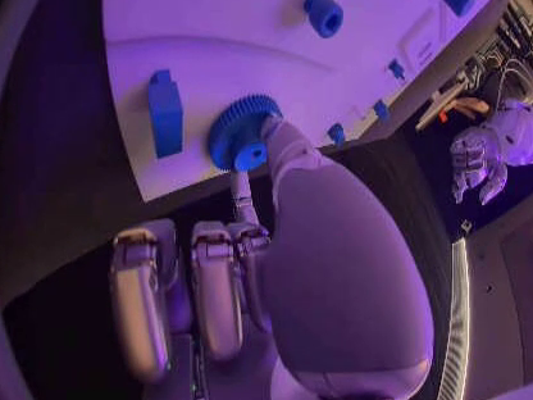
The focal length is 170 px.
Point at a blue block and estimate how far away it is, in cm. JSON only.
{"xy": [165, 112], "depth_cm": 5.2}
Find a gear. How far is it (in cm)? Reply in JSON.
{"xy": [241, 135], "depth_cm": 11.2}
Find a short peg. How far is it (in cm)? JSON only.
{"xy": [323, 14], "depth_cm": 5.3}
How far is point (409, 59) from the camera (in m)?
0.15
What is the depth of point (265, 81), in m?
0.10
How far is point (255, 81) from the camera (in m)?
0.10
